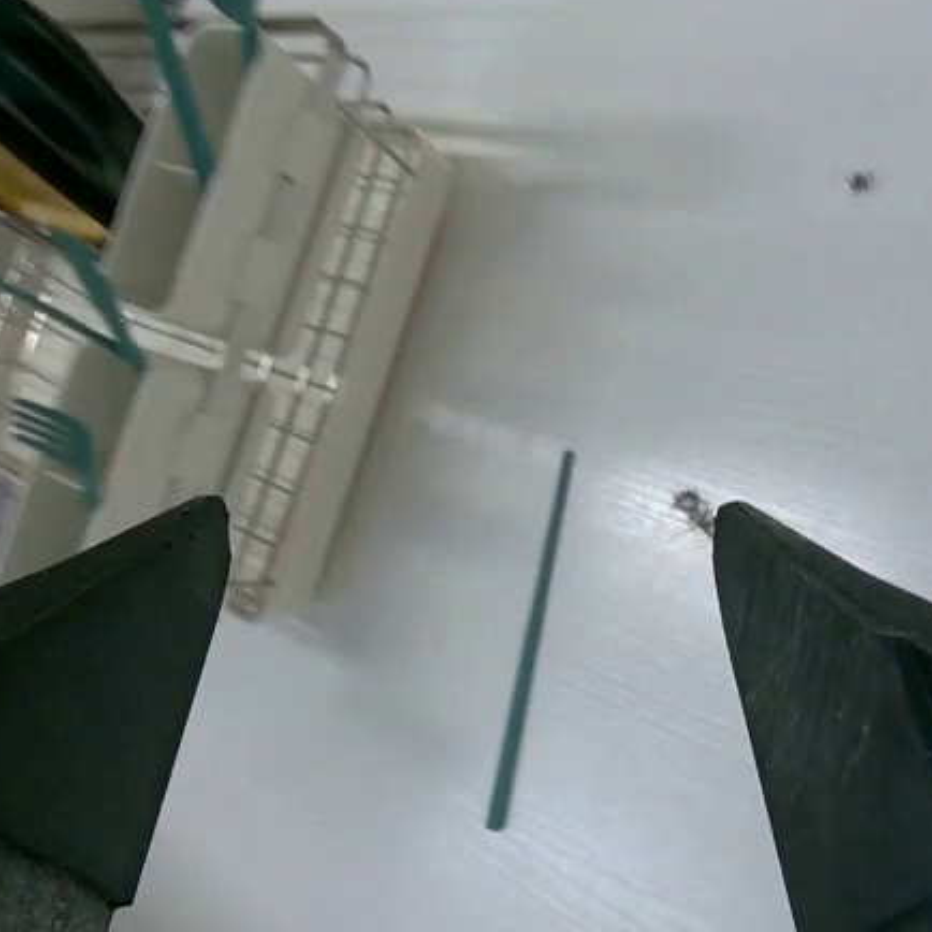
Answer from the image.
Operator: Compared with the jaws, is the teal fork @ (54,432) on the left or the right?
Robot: That's left.
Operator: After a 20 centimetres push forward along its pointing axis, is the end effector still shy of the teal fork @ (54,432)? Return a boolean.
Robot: false
